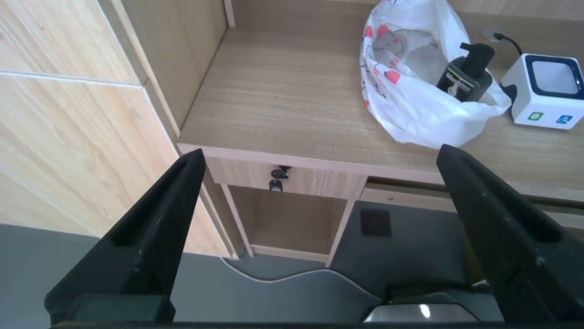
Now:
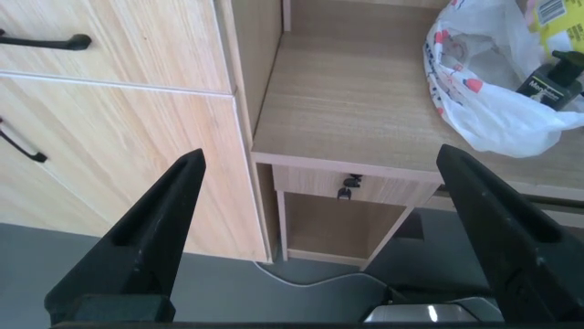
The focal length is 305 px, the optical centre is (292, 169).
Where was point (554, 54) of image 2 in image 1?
[462, 46]
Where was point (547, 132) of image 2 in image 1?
[461, 122]
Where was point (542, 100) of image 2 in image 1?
[457, 92]
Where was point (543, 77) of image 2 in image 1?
[456, 69]
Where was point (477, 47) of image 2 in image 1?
[417, 42]
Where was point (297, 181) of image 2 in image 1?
[232, 173]
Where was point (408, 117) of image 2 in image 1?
[337, 110]
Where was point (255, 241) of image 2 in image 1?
[213, 236]
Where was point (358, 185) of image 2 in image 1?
[286, 177]
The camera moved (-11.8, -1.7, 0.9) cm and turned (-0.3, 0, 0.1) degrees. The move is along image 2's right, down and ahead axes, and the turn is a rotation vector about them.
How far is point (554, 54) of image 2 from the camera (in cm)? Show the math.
Match in image 1: (462, 46)
Lens distortion: small
Without the rotation = (462, 46) rotated by (0.3, 0, -0.1) degrees = (462, 44)
Disparity in x = 462 - 554 = -92 px
Pixels from centre = 462 - 292 = 170 px
Depth = (focal length · move right - pixels from centre · move ahead) / disparity = (305 · (-11.8) - 170 · 0.9) / (-92) = (-3599 - 153) / (-92) = -3752 / (-92) = 40.8 cm
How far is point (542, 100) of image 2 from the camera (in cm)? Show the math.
Match in image 1: (457, 92)
Lens distortion: small
Without the rotation = (457, 92) rotated by (0.3, 0, -0.1) degrees = (457, 90)
Disparity in x = 457 - 542 = -85 px
Pixels from centre = 457 - 292 = 165 px
Depth = (focal length · move right - pixels from centre · move ahead) / disparity = (305 · (-11.8) - 165 · 0.9) / (-85) = (-3599 - 148.5) / (-85) = -3747.5 / (-85) = 44.1 cm
